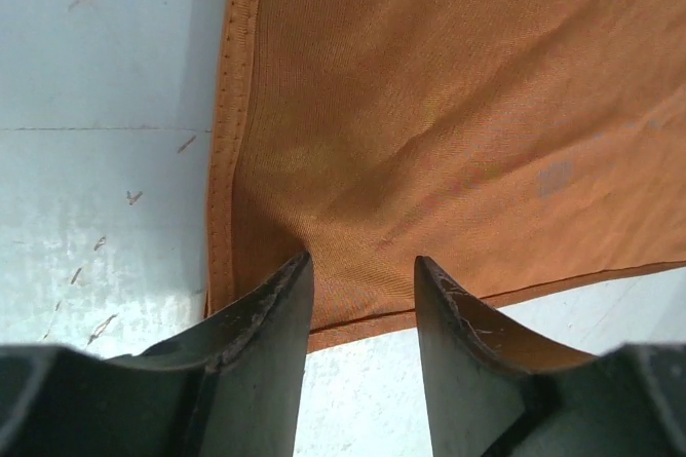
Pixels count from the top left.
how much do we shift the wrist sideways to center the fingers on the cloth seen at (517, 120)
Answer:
Should be 2.4 in right.
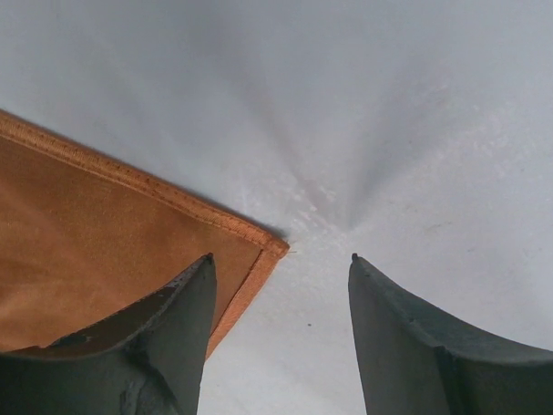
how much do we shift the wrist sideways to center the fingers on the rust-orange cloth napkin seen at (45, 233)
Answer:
Should be 3.9 in left.
